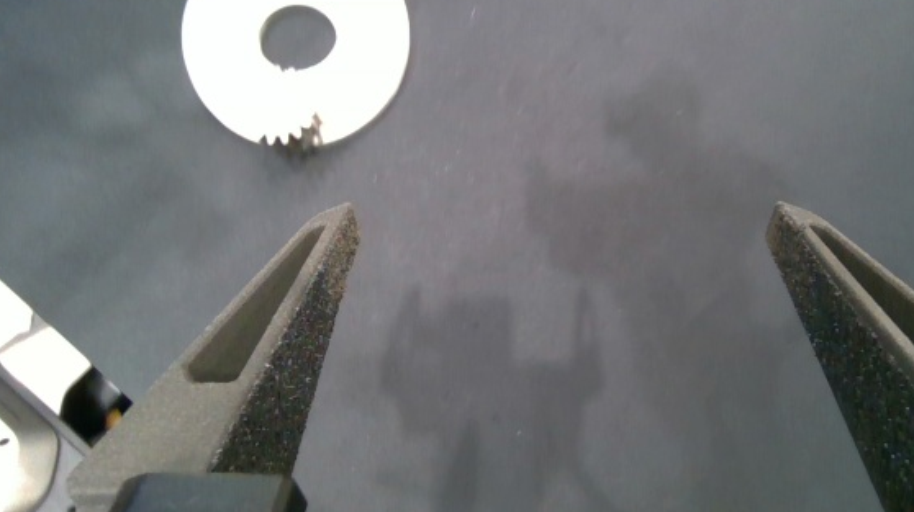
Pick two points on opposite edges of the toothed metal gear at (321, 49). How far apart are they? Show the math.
Physical size ~ 13.7 cm
Opposite edges: (184, 49), (408, 49)
Size in the image = 408 - 184 = 224 px
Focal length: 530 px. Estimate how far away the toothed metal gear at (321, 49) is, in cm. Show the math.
Distance from the camera = focal length * physical size / size in the image = 530 * 13.7 / 224 = 32.4 cm
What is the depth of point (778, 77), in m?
0.35
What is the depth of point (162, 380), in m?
0.08
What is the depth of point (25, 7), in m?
0.33
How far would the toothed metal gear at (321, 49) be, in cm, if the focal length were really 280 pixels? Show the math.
Distance from the camera = focal length * physical size / size in the image = 280 * 13.7 / 224 = 17.1 cm
